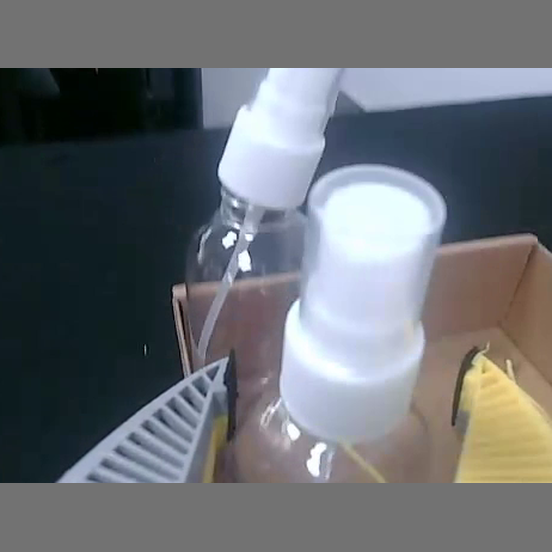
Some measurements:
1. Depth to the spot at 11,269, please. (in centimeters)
28.4 centimeters
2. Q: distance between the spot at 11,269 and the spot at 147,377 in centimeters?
10.4 centimeters
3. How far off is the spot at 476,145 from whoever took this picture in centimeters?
42.7 centimeters
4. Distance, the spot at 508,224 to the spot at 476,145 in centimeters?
10.6 centimeters
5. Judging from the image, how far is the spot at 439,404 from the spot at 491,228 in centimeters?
15.5 centimeters
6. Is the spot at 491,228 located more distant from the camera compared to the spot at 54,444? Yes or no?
Yes
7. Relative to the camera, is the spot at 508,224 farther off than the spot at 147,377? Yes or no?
Yes
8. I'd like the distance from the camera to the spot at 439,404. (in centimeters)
23.1 centimeters
